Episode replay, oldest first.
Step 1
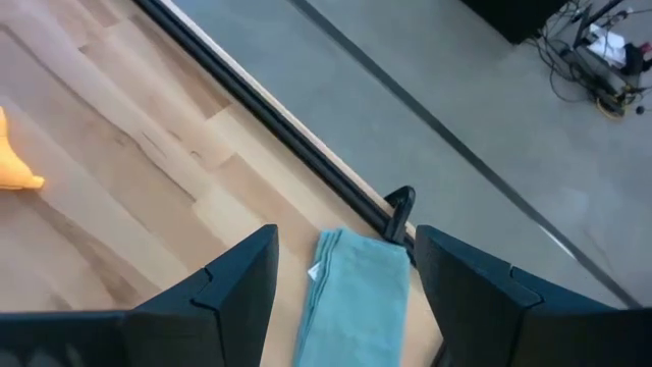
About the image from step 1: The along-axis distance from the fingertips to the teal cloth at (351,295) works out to 21.2 cm.
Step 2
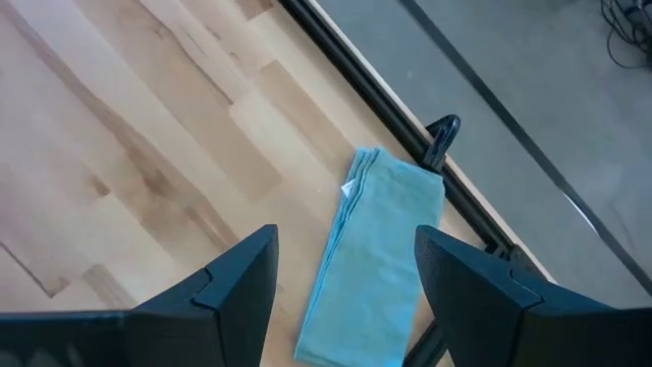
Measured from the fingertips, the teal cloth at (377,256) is 26.4 cm away.
